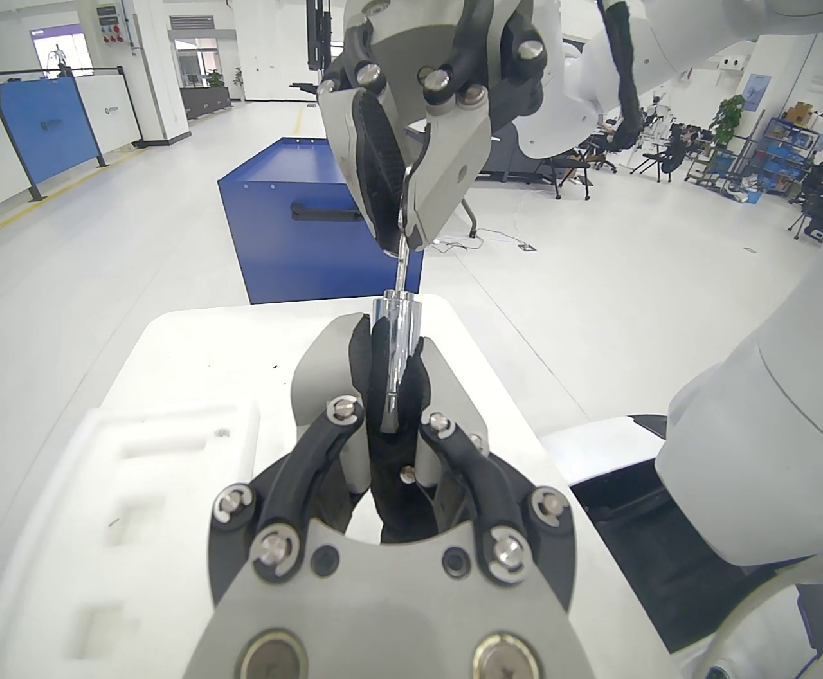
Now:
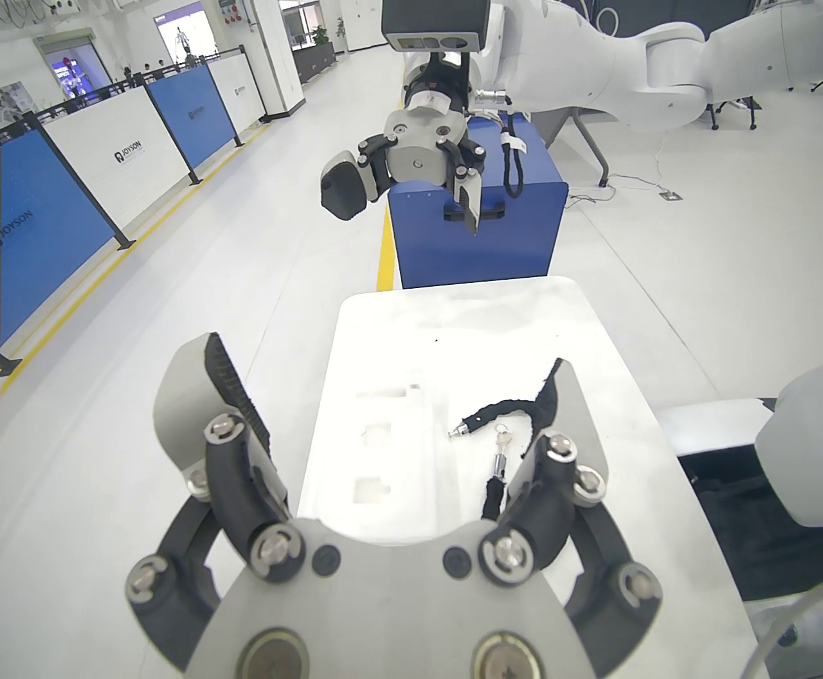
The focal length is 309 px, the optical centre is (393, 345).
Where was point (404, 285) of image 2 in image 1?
[252, 304]
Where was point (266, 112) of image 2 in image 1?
[142, 137]
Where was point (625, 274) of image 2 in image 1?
[496, 311]
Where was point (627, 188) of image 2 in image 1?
[492, 240]
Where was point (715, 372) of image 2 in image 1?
[580, 396]
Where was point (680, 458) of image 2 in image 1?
[571, 487]
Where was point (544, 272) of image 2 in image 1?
[413, 290]
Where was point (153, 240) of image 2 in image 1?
out of view
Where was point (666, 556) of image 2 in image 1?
[587, 652]
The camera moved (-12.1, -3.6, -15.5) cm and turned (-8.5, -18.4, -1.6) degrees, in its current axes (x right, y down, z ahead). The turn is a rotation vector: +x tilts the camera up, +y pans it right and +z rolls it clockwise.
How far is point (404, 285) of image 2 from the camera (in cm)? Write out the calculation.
In image 1: (252, 304)
Lens distortion: small
Corrected for the turn = (252, 304) rotated by (8.5, 18.4, 1.6) degrees = (359, 259)
Parallax in x = 359 − 404 = -45 px
Pixels from centre = 359 − 393 = -34 px
Depth = (focal length × move right − pixels from centre × move ahead) / parallax = (309 × (-12.1) − (-34) × (-15.5)) / (-45) = (-3738.9 − 527) / (-45) = -4265.9 / (-45) = 94.8 cm
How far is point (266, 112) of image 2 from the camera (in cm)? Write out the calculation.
In image 1: (142, 137)
Lens distortion: too large to triangulate
Depth by eye ≈ 529.0 cm
